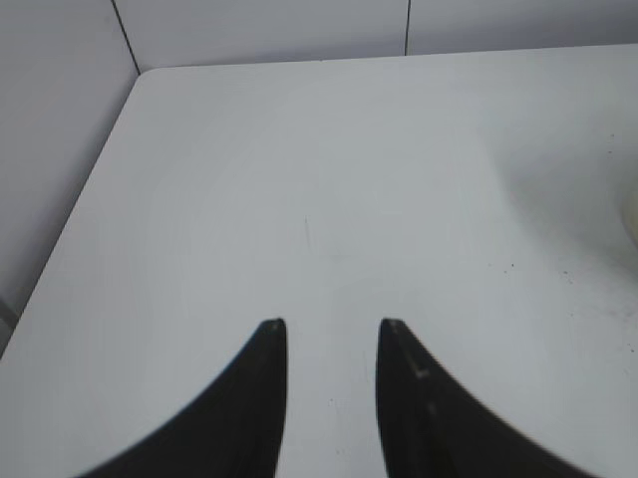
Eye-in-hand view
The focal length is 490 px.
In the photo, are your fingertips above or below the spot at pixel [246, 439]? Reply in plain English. The fingertips appear above the spot at pixel [246, 439] in the photo.
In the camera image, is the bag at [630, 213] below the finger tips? No.
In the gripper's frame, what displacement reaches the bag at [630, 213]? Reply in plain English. The TCP reaches the bag at [630, 213] after a tool-frame translation of 11.1 inches to the right, 3.3 inches down and 13.0 inches forward.
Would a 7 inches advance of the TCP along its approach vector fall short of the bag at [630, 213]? yes
